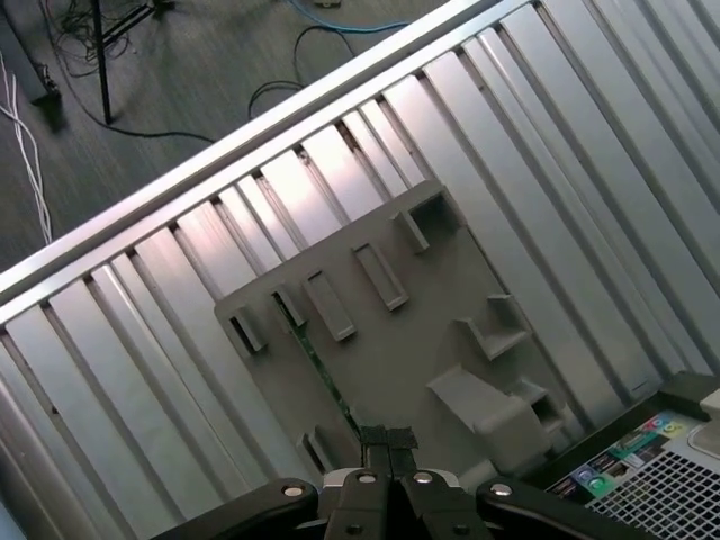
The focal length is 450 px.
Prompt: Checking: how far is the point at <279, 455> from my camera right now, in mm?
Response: About 355 mm.

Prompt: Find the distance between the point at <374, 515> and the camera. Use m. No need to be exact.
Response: About 0.09 m.

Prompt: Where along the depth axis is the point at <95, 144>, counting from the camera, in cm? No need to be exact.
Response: About 118 cm.

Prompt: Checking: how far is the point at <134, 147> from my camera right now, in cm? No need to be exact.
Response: About 118 cm.

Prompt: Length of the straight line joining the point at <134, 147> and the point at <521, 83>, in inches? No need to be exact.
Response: About 44 in.

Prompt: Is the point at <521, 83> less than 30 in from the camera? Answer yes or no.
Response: Yes.

